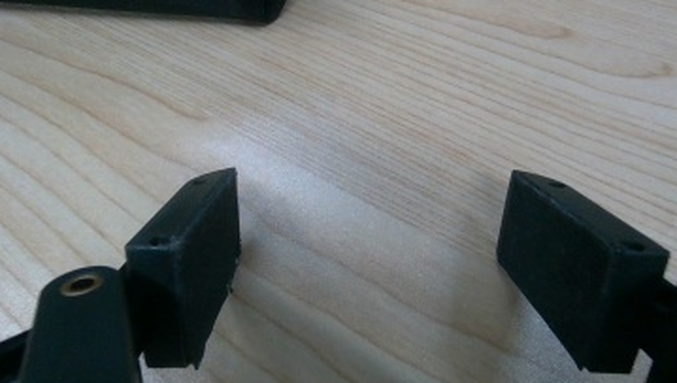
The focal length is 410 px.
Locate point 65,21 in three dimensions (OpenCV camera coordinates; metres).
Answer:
(-0.100, -0.062, 0.144)

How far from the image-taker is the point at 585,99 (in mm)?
130

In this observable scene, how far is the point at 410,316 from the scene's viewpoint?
0.322 feet

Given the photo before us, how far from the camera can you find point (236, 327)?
0.316 feet

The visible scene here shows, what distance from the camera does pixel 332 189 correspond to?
11.4 centimetres

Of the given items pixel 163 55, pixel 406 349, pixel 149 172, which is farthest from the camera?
pixel 163 55

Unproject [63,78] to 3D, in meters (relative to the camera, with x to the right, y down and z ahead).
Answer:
(-0.091, -0.037, 0.132)

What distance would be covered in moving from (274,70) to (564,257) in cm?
10.1

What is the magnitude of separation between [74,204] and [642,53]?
0.185 m

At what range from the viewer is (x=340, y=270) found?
0.339 feet

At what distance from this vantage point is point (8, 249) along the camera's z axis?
0.104 metres

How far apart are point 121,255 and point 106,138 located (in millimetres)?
39

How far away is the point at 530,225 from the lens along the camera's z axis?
0.268ft

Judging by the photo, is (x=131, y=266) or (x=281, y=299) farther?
(x=281, y=299)

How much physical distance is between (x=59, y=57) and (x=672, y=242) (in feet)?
0.635

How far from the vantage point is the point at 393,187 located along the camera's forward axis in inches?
4.51

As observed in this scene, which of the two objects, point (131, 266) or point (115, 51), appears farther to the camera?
point (115, 51)

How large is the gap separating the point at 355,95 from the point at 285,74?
24 millimetres

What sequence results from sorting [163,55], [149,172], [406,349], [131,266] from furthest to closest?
[163,55]
[149,172]
[406,349]
[131,266]

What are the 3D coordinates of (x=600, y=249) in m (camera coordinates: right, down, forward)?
(0.041, 0.009, 0.064)

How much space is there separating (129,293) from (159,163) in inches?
2.49

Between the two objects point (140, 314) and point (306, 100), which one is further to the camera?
point (306, 100)

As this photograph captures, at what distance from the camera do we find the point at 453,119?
126 millimetres
